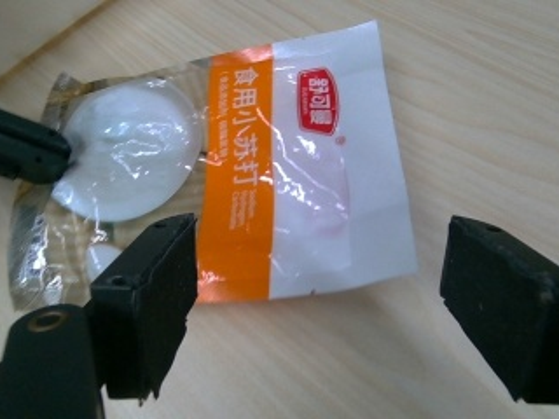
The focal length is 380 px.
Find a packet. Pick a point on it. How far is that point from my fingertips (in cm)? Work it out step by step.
Where the fingertips would meet: pixel (312, 231), depth ≈ 11.2 cm
Packet: pixel (243, 137), depth ≈ 19.9 cm
Ahead = object depth - fingertip depth = 19.9 - 11.2 = 8.7 cm
Right of the fingertips ≈ -2.9 cm
Down from the fingertips ≈ -4.4 cm
Straight-line distance = √(ahead² + right² + down²) = √(8.7² + (-2.9)² + (-4.4)²) = 10.2 cm
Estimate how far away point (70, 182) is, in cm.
19.8
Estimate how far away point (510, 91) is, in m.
0.212
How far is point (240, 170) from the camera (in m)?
0.193
